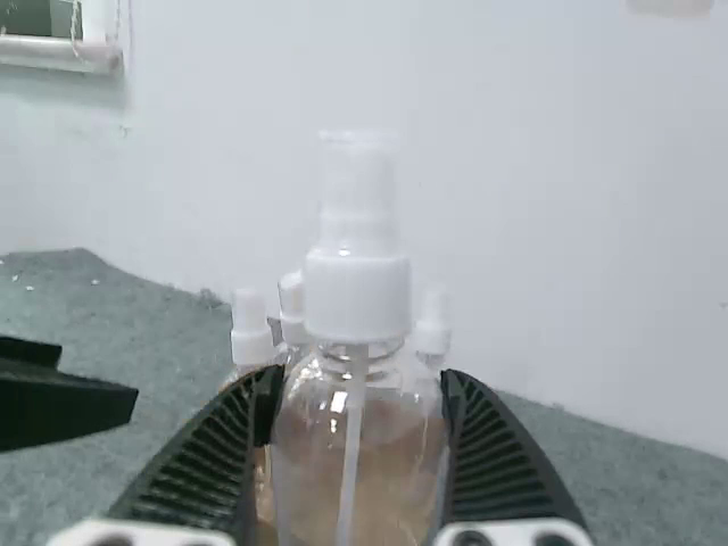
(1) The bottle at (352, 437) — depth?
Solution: Maybe 10.9 cm.
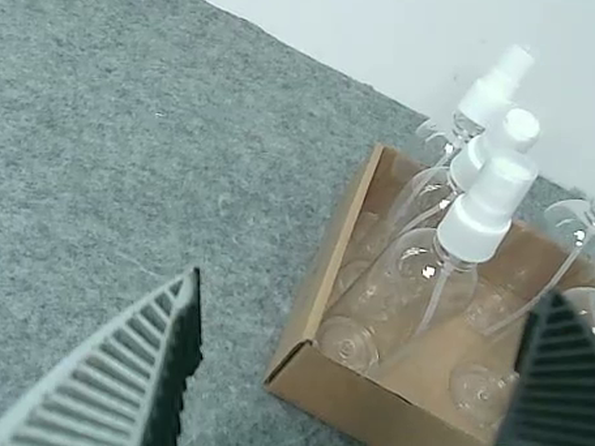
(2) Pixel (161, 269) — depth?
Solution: Maybe 32.2 cm.
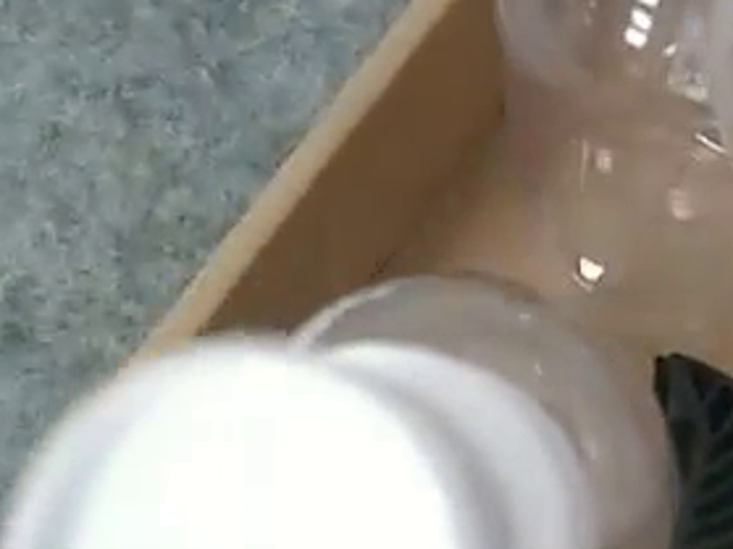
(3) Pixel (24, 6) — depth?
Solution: Maybe 25.7 cm.
